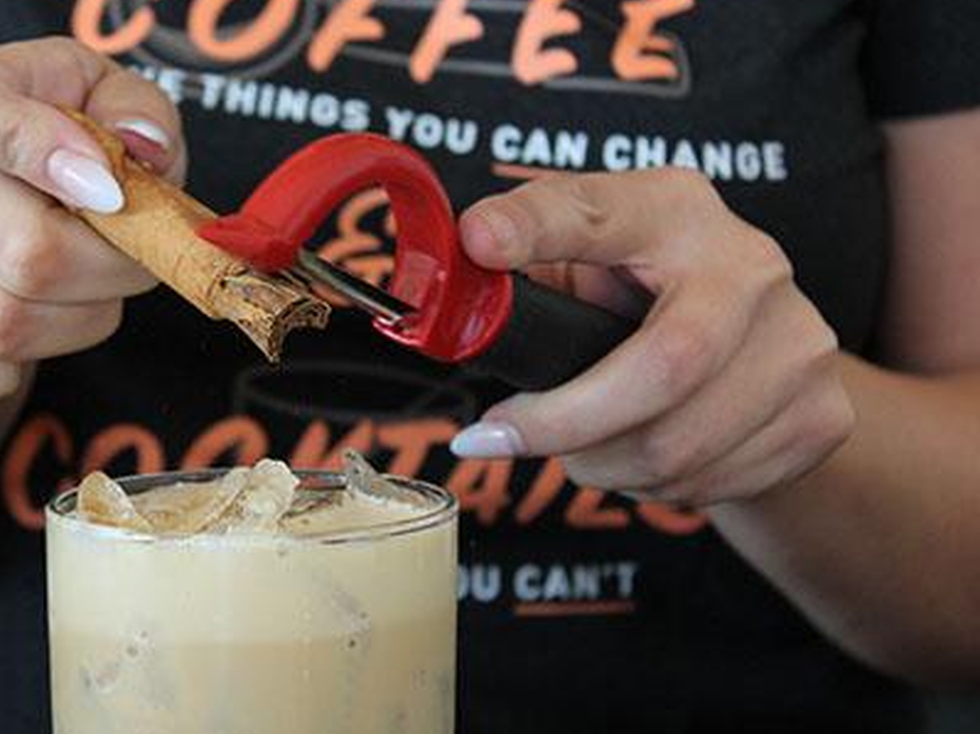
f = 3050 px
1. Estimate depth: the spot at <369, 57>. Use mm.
860
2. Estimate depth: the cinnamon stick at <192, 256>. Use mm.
611
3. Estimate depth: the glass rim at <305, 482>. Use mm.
653
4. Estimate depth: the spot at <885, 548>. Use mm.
821
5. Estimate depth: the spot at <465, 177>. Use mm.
847
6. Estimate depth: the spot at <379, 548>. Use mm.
616
